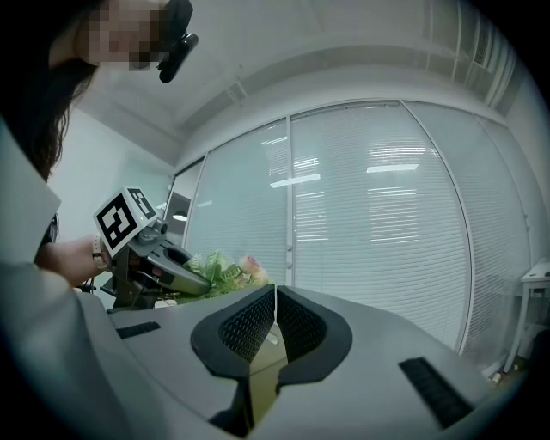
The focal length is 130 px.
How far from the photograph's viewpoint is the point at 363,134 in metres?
0.726

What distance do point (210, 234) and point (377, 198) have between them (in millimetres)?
1202

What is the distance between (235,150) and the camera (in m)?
1.208

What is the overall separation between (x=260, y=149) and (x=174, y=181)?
5.471 ft

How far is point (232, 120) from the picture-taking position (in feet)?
4.809

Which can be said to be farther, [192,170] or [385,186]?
[192,170]

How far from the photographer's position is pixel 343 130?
0.800m

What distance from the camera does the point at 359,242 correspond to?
590 millimetres

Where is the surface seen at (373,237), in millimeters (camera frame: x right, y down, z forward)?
(496, 93, 566)

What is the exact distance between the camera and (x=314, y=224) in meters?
0.714

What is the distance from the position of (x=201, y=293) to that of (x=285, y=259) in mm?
600

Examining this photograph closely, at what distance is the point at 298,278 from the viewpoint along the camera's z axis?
66.7 centimetres

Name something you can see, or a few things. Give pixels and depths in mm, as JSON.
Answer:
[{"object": "flowers", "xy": [227, 271], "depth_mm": 182}]

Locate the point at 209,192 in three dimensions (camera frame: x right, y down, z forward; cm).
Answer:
(-65.4, -26.1, 117.8)

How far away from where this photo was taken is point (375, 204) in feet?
1.966

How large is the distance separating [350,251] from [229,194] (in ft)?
3.151

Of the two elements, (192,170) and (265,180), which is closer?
(265,180)

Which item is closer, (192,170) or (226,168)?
(226,168)
